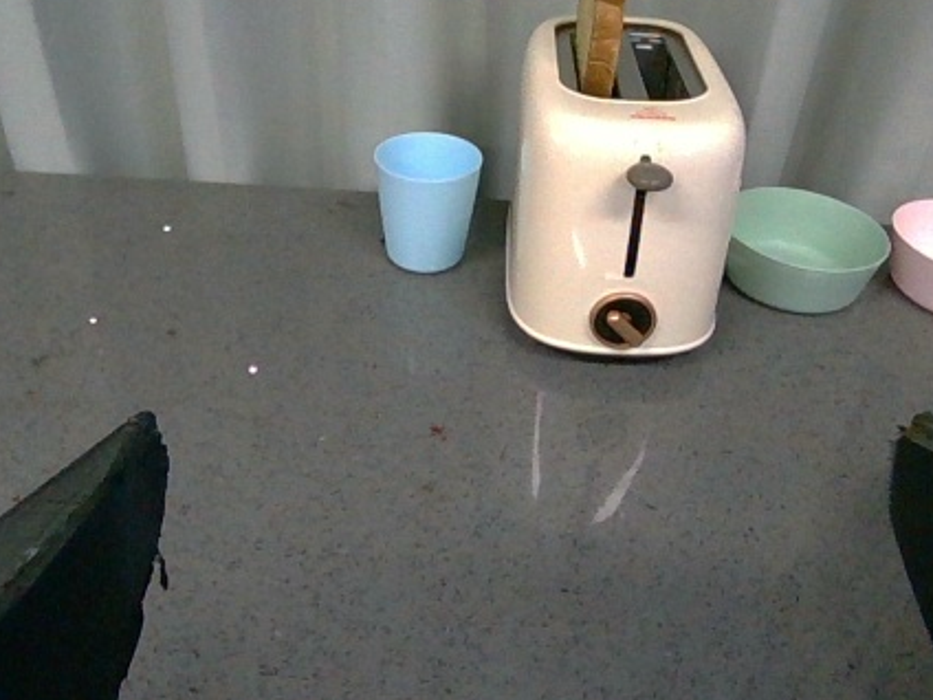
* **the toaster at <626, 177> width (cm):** 12.6
